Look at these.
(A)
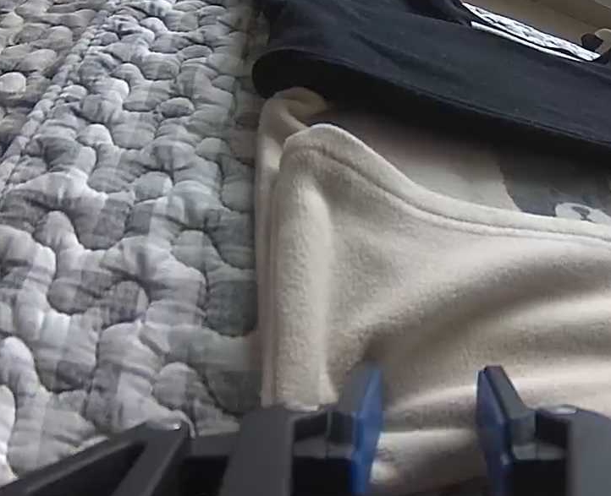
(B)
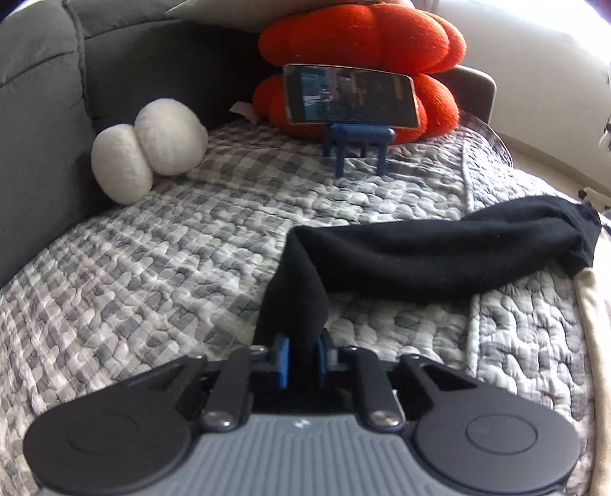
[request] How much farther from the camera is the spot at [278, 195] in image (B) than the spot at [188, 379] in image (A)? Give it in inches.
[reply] 5.4 inches
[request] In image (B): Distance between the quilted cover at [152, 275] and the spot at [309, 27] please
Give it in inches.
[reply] 15.1 inches
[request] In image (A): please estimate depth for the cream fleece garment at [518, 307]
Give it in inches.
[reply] 7.8 inches
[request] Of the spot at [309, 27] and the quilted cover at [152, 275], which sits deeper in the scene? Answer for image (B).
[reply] The spot at [309, 27]
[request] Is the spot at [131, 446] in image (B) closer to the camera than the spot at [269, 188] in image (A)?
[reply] Yes
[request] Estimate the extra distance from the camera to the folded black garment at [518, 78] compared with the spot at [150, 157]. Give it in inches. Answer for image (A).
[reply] 4.3 inches
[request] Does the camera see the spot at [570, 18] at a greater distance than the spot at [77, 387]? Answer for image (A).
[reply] Yes
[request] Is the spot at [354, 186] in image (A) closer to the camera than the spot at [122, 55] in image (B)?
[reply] Yes
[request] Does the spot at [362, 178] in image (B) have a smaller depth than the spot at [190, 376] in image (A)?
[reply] No
